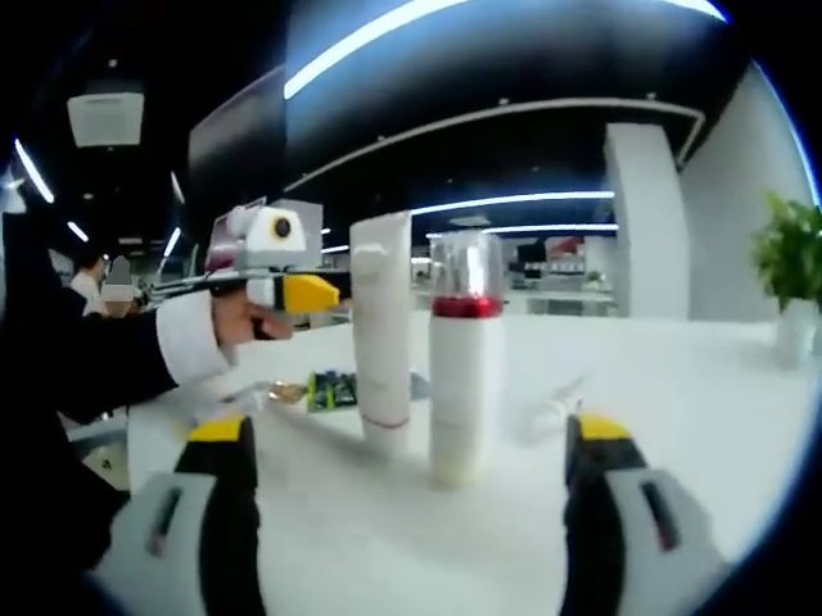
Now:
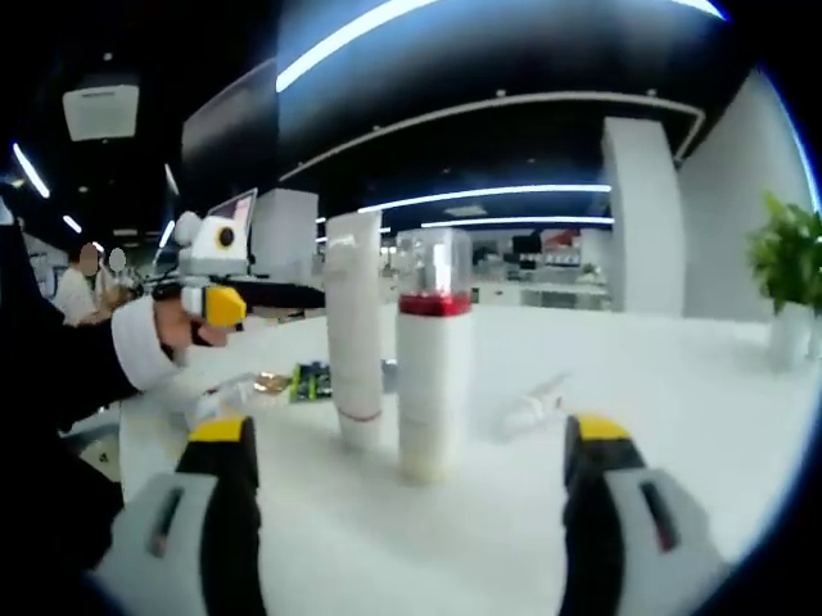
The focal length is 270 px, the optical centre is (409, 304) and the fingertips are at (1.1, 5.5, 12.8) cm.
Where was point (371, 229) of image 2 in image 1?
[402, 232]
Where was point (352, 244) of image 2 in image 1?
[379, 249]
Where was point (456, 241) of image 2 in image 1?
[490, 244]
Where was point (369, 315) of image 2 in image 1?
[398, 320]
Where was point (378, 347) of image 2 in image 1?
[406, 353]
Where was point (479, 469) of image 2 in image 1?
[509, 470]
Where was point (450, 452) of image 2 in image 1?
[481, 454]
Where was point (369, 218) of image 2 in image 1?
[399, 221]
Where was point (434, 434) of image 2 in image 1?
[467, 436]
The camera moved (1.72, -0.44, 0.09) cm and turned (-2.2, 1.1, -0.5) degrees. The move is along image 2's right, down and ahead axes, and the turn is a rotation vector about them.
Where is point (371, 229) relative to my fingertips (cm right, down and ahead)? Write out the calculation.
Same point in image 1: (402, 232)
Lens distortion: small
With the camera's turn undone = (402, 232) rotated by (2.2, -1.1, 0.5) degrees = (397, 221)
Disparity in x = 397 - 371 = 26 px
Pixels from centre = 397 - 409 = -12 px
Depth = (focal length * move right - pixels from centre * move ahead) / disparity = (270 * 1.72 - (-12) * 0.09) / 26 = (464.4 - (-1.08)) / 26 = 465.48 / 26 = 17.9 cm
Right of the camera ~ -2.6 cm
Down from the camera ~ -5.2 cm
Offset = (right, down, depth) - fingertips = (-2.6, -5.2, 17.9) - (1.1, 5.5, 12.8) = (-3.7, -10.7, 5.1) cm
Between the fingers? no
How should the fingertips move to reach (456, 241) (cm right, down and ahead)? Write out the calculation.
Same point in image 1: (490, 244)
Lens distortion: small
With the camera's turn undone = (490, 244) rotated by (2.2, -1.1, 0.5) degrees = (486, 234)
Disparity in x = 486 - 456 = 30 px
Pixels from centre = 486 - 409 = 77 px
Depth = (focal length * move right - pixels from centre * move ahead) / disparity = (270 * 1.72 - 77 * 0.09) / 30 = (464.4 - 6.93) / 30 = 457.47 / 30 = 15.2 cm
Right of the camera = (x - centre x) * depth / focal length = (456 - 409) * 15.2 / 270 = 2.6 cm
Down from the camera = (y - centre y) * depth / focal length = (241 - 304) * 15.2 / 270 = -3.5 cm
Offset = (right, down, depth) - fingertips = (2.6, -3.5, 15.2) - (1.1, 5.5, 12.8) = (1.5, -9.0, 2.4) cm
Between the fingers? no
